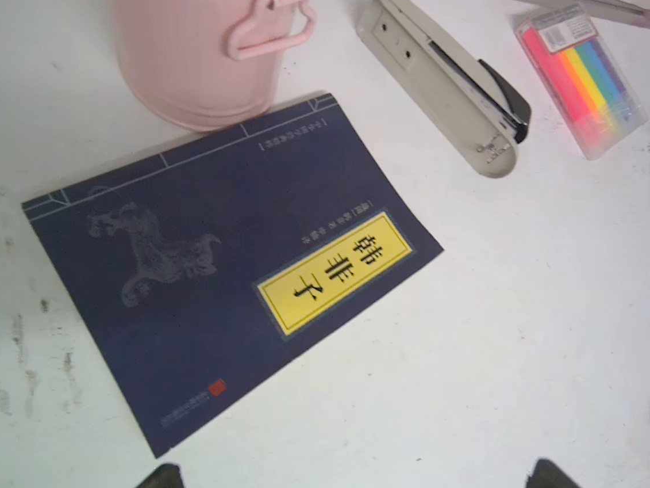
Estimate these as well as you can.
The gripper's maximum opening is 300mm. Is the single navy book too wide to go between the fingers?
no
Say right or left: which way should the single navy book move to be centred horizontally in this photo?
right
